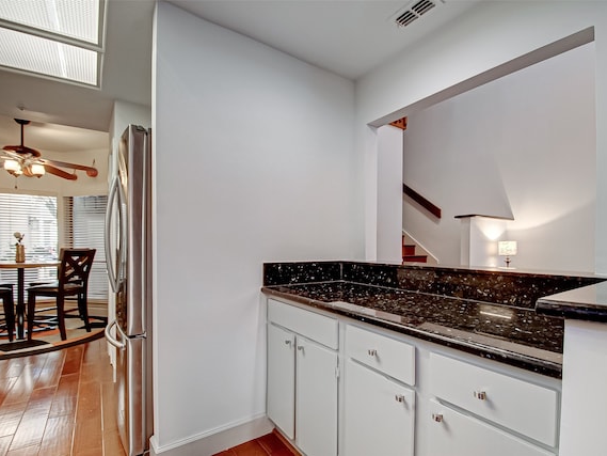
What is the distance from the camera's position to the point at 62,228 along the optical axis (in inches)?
217

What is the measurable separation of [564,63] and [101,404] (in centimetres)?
547

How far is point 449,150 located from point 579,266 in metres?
2.15

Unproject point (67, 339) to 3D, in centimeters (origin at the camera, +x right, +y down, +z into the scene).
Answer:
(-287, 135, 399)

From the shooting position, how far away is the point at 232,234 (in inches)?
80.4

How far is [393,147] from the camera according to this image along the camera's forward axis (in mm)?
2944

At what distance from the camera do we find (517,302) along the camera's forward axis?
1.55m

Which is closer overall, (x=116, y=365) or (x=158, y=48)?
(x=158, y=48)

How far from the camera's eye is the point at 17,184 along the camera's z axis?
207 inches

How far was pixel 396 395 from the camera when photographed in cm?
125

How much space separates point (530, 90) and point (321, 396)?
419 centimetres

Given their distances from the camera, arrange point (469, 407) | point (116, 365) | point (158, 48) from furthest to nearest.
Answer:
point (116, 365) > point (158, 48) > point (469, 407)

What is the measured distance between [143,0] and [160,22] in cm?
14

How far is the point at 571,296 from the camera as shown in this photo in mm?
762

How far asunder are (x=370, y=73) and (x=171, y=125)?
155 cm

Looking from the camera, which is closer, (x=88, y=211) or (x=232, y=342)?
(x=232, y=342)

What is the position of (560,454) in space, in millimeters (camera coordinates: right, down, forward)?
(555, 488, 698)

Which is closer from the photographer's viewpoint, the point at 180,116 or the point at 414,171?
the point at 180,116

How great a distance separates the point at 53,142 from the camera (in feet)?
16.4

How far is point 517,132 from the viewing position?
3929mm

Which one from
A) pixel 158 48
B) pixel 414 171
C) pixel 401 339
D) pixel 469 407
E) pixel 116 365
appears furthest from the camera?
pixel 414 171

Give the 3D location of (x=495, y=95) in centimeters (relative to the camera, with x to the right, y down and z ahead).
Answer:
(248, -171, 418)

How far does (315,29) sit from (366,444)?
226cm
